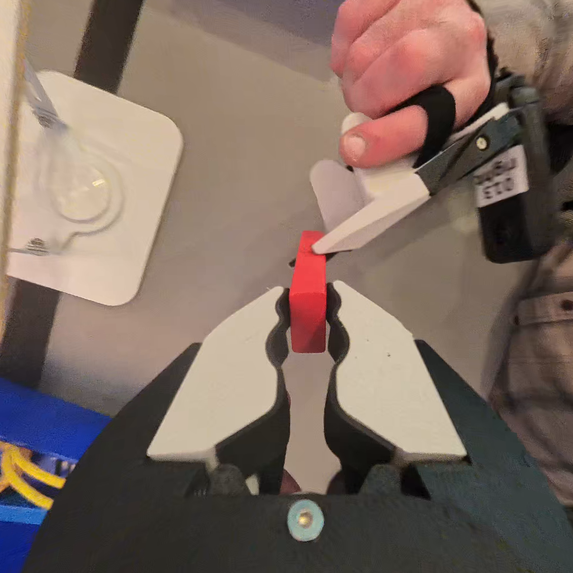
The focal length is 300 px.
Find the difference in distance from the camera, point (254, 318) versus point (65, 552).
Options: 2.5 cm | 5.6 cm | 3.8 cm
5.6 cm
Which sits in front relative to the camera, point (453, 20) or point (411, 357)?
Options: point (453, 20) | point (411, 357)
point (411, 357)
How much distance separates the camera from point (266, 218)?
Options: 18.2 cm | 4.2 cm | 8.7 cm | 37.9 cm
37.9 cm
What distance is there between point (453, 20) and point (557, 181)?
Options: 72.5 cm | 37.9 cm
37.9 cm
100 cm: is point (557, 181) farther than that from the camera?
Options: No | Yes
No
Point (317, 16) to point (254, 318), how far?
Options: 92.3 cm | 9.1 cm | 42.7 cm | 19.8 cm
42.7 cm
